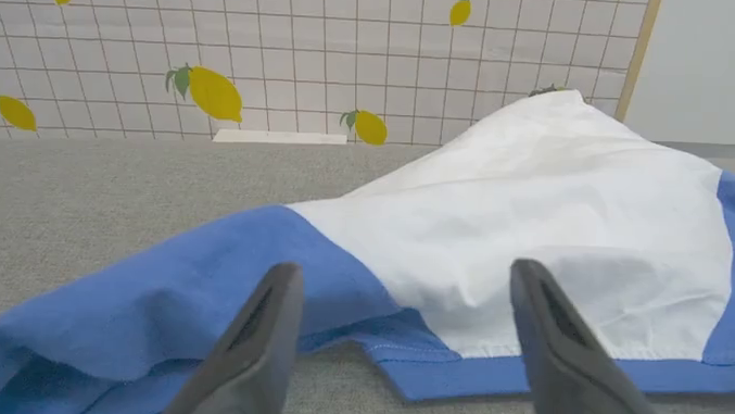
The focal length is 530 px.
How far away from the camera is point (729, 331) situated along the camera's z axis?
22.4cm

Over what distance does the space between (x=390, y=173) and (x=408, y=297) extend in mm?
153

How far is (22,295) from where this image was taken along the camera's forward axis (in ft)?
0.822

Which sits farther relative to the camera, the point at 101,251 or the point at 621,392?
the point at 101,251

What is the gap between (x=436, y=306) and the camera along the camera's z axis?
0.211 meters

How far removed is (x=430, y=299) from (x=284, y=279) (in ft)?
0.374

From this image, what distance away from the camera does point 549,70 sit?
0.873 meters

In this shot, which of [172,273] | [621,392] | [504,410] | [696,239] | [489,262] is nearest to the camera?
[621,392]

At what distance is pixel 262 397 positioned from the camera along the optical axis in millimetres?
84

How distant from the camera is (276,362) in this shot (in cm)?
8.9

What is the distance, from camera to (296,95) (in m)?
0.912

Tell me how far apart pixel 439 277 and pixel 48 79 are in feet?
3.031

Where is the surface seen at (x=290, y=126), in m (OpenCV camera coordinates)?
(-0.132, -0.139, 0.940)

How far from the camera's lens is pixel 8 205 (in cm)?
32.2

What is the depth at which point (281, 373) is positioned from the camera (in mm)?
90

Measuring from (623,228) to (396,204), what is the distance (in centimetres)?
12.7

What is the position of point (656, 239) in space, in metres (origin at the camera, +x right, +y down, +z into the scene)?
(0.148, 0.016, 0.267)

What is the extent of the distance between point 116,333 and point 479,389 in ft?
0.427

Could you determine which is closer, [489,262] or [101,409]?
[101,409]

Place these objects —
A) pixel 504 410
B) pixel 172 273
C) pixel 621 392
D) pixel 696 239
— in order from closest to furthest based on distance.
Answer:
pixel 621 392, pixel 172 273, pixel 504 410, pixel 696 239

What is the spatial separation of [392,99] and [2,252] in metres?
0.700

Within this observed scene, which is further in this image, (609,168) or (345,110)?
(345,110)

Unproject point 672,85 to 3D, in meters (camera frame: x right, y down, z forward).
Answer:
(0.586, -0.235, 1.015)
